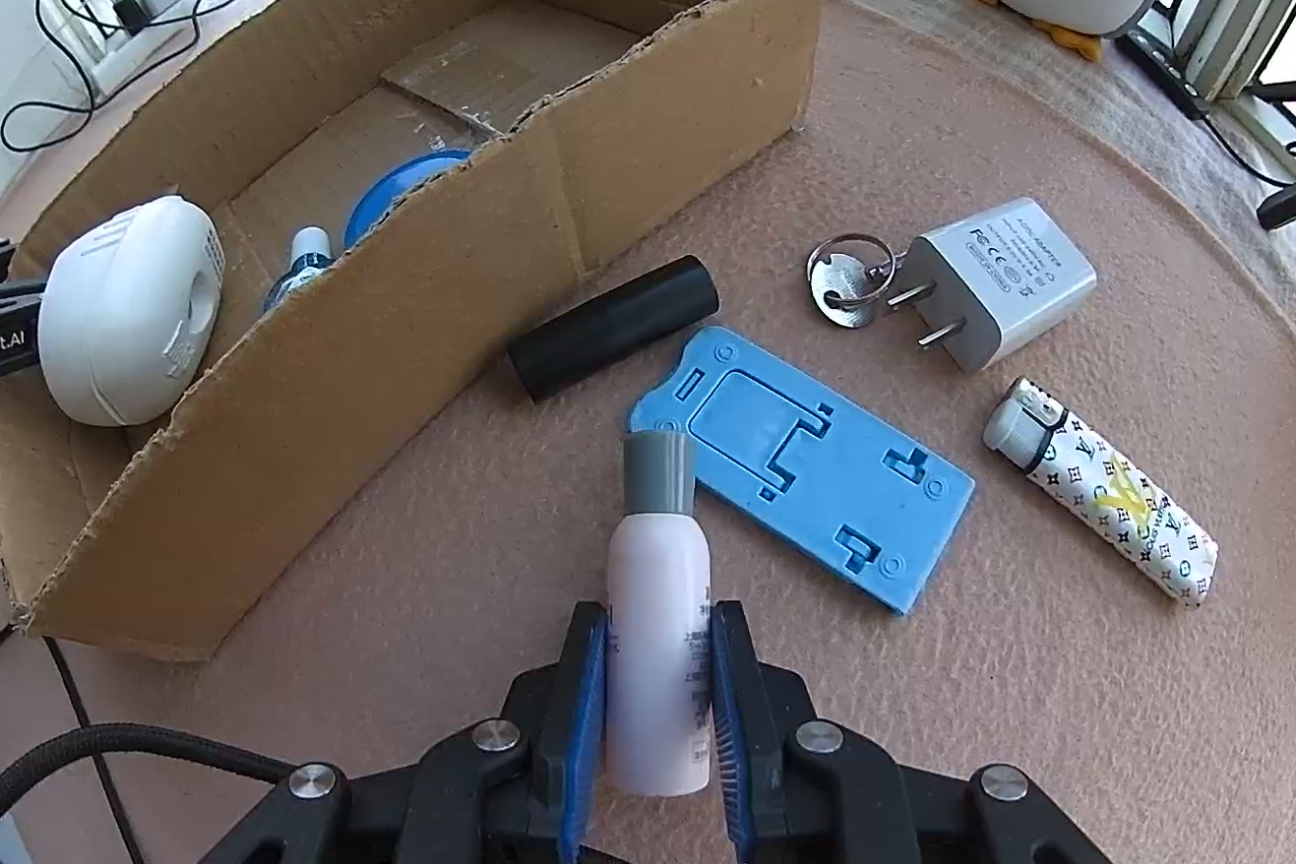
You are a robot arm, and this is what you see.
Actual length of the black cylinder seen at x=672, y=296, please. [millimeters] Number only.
51

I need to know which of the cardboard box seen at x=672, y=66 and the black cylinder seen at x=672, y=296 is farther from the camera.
black cylinder

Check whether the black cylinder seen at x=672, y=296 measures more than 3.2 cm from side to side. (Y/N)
N.

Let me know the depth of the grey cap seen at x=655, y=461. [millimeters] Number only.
122

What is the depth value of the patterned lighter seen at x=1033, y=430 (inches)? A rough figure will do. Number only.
5

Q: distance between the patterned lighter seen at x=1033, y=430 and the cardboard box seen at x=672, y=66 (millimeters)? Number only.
119

